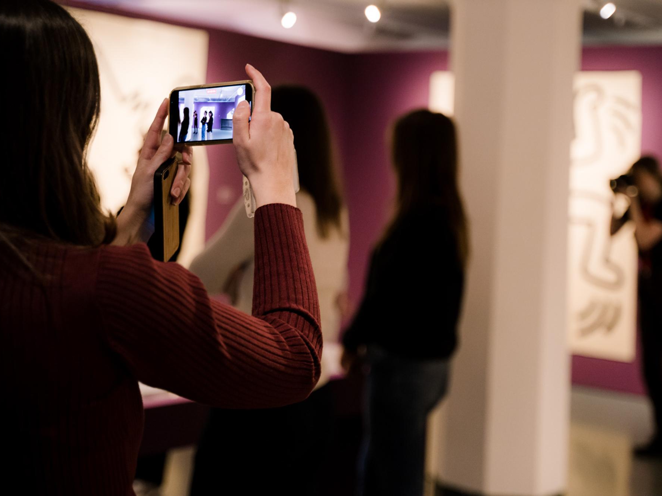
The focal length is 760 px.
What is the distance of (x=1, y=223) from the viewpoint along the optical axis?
78 cm

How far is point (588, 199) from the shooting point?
17.8 ft

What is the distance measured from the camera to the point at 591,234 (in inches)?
211

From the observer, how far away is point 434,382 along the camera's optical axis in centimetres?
246

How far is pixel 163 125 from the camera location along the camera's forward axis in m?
1.07

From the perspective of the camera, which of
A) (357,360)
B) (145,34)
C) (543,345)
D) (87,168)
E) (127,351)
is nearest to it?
(127,351)

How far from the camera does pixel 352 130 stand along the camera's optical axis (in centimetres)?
605

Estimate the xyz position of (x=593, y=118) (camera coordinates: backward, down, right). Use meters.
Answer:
(-5.35, -0.92, 1.87)

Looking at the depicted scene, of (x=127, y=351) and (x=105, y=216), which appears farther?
(x=105, y=216)

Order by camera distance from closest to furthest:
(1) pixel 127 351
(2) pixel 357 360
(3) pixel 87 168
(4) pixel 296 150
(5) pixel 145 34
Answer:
(1) pixel 127 351
(3) pixel 87 168
(4) pixel 296 150
(2) pixel 357 360
(5) pixel 145 34

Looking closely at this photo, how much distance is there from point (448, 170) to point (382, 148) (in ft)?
11.5

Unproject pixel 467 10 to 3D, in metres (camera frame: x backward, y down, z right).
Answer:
(-3.30, -1.04, 0.60)

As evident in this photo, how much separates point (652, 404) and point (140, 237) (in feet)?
13.0

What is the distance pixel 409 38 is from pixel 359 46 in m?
0.44

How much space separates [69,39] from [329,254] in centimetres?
119

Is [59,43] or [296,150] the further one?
[296,150]

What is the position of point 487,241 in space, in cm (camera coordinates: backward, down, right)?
(-325, -3, 67)

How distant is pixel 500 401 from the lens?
10.7ft

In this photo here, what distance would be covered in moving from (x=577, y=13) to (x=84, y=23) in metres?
2.73

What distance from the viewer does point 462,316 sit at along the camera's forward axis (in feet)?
10.9

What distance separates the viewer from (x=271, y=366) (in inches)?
32.7

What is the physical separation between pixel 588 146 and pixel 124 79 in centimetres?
324

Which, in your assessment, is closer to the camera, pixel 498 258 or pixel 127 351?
pixel 127 351
